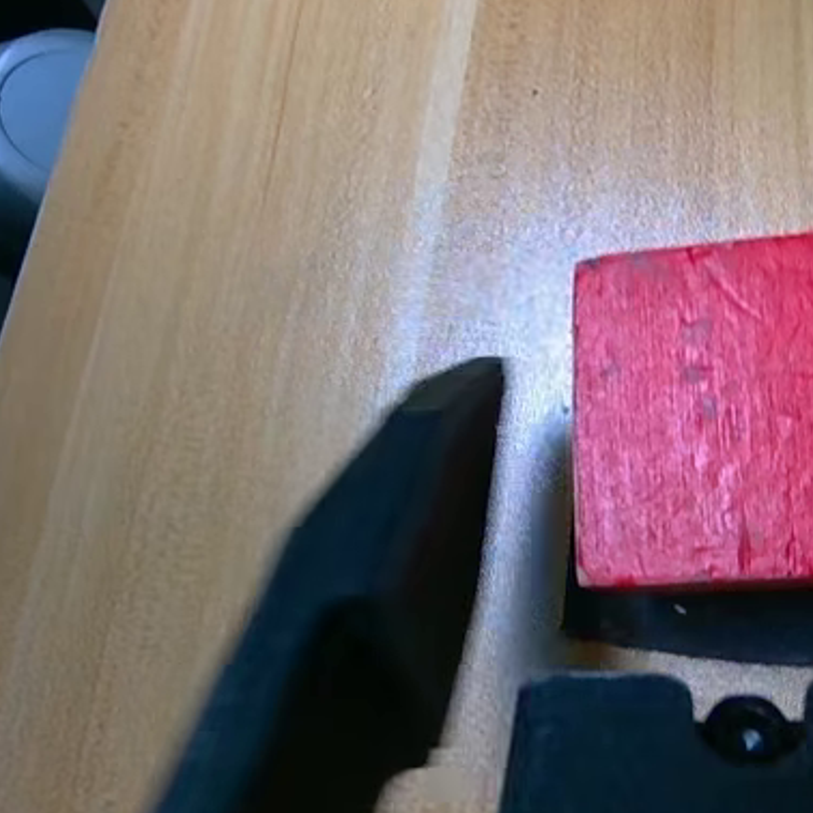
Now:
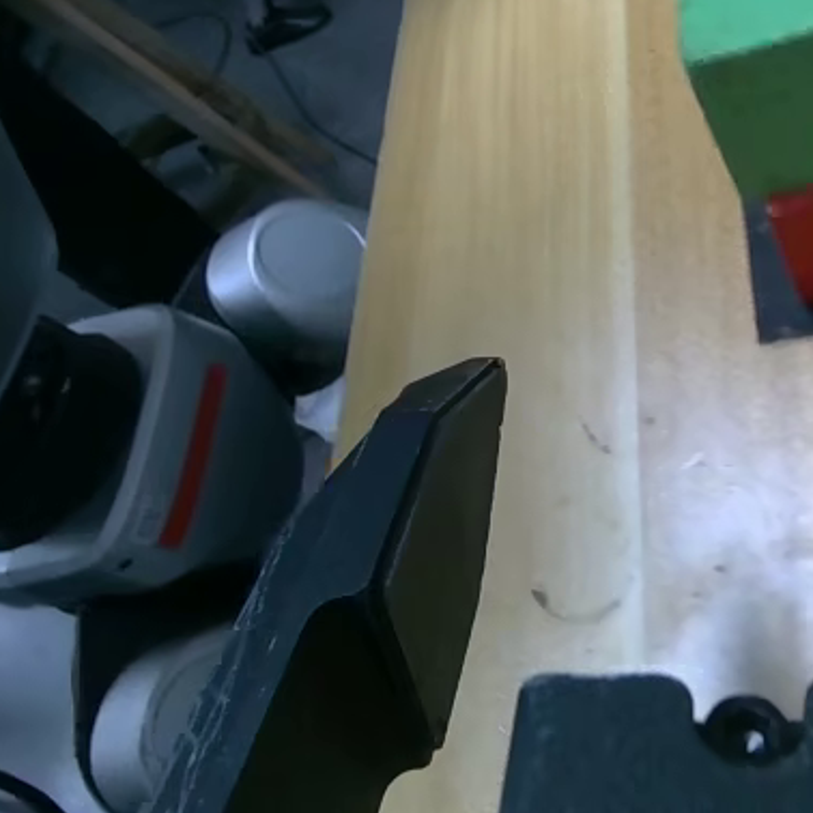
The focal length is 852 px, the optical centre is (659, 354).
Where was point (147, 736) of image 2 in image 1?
out of view
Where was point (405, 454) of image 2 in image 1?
on the gripper
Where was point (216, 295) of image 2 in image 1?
out of view
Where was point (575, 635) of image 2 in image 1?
out of view
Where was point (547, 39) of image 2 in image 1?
out of view
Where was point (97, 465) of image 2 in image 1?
out of view
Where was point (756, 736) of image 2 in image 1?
on the gripper
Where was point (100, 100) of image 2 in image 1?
out of view
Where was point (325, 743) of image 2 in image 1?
on the gripper
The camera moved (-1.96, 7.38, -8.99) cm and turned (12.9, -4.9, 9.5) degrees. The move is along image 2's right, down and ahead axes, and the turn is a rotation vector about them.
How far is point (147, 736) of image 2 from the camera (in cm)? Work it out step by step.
Same point in image 1: out of view, so can't triangulate
Estimated depth ~ 33.6 cm
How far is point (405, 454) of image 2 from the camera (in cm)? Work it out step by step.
Same point in image 1: it moves with the camera, so can't triangulate
Estimated depth ~ 9.4 cm
